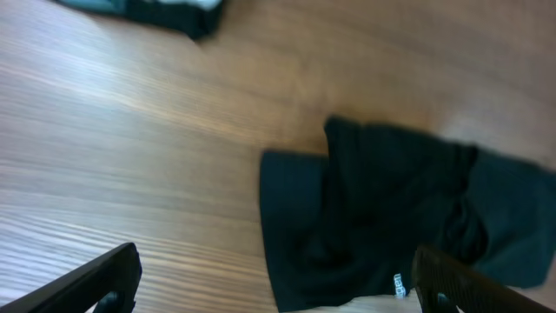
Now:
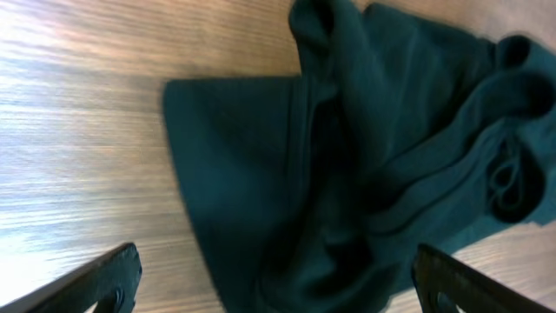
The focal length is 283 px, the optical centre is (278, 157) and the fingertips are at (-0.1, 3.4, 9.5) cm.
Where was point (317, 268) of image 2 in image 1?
[316, 251]
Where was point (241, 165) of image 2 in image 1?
[290, 195]
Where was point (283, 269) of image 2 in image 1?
[299, 247]
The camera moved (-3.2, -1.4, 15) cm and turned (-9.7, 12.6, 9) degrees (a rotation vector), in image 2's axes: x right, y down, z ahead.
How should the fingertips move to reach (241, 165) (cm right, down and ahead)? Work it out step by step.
Same point in image 1: (290, 195)
Lens distortion: small, but the shift is too small to rely on once the turn is undone
Estimated depth ≈ 15.7 cm
Right of the camera = (x - centre x) * depth / focal length = (241 - 278) * 15.7 / 283 = -2.1 cm
Down from the camera = (y - centre y) * depth / focal length = (165 - 157) * 15.7 / 283 = 0.4 cm
Offset = (right, down, depth) - fingertips = (-2.1, 0.4, 15.7) - (-0.1, 3.4, 9.5) = (-2.0, -3.0, 6.2) cm
Between the fingers? no
